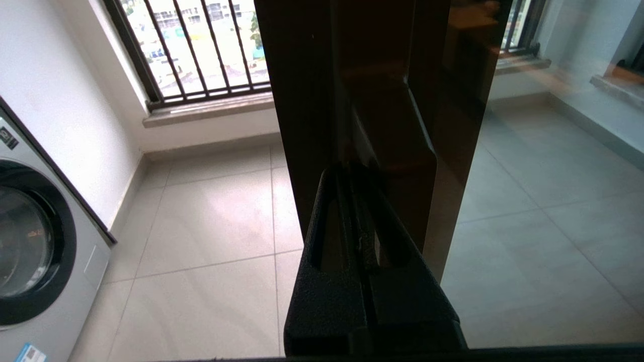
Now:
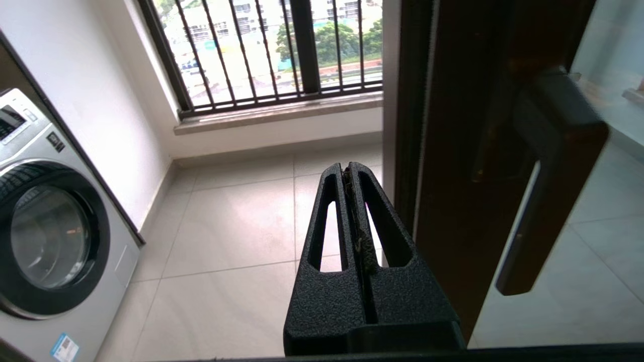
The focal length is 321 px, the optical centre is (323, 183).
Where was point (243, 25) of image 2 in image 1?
[215, 11]
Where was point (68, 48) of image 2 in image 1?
[16, 34]
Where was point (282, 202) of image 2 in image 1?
[259, 195]
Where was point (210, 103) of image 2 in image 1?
[181, 94]
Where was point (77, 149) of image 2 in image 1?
[33, 145]
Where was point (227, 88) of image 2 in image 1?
[198, 78]
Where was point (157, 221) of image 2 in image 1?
[128, 219]
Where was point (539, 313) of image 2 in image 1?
[514, 296]
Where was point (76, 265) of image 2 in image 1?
[39, 270]
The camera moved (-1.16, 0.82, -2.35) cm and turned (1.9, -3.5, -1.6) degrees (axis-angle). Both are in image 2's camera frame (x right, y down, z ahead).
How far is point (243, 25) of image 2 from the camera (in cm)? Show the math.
Same point in image 1: (215, 11)
Lens distortion: small
Corrected for the turn = (215, 11) rotated by (-1.9, 3.5, 1.6) degrees = (243, 25)
Parallax in x = 243 - 243 = 0 px, too small to triangulate
Depth ≈ 163.1 cm
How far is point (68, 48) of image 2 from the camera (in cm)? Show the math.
Same point in image 1: (16, 34)
Lens distortion: small
Corrected for the turn = (16, 34) rotated by (-1.9, 3.5, 1.6) degrees = (59, 47)
Parallax in x = 59 - 68 = -9 px, too small to triangulate
Depth ≈ 123.8 cm
